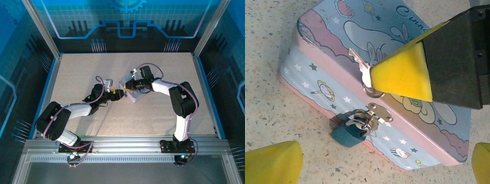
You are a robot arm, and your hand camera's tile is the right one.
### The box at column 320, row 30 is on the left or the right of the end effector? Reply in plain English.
In this image, the box at column 320, row 30 sits on the gripper's left.

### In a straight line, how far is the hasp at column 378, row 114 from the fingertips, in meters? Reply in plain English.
Distance from the claw tips to the hasp at column 378, row 114 is estimated at 0.065 m.

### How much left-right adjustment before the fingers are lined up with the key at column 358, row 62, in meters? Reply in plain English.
Taken left-right from the claw, the key at column 358, row 62 is located 0.019 m left.

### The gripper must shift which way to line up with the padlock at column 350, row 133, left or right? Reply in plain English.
Relative to the end effector, the padlock at column 350, row 133 falls on the left.

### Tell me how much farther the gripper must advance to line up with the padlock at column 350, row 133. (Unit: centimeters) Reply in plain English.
For the fingertips to be even with the padlock at column 350, row 133, the arm must advance 6.5 cm.

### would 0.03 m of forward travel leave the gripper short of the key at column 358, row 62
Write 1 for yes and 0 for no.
1

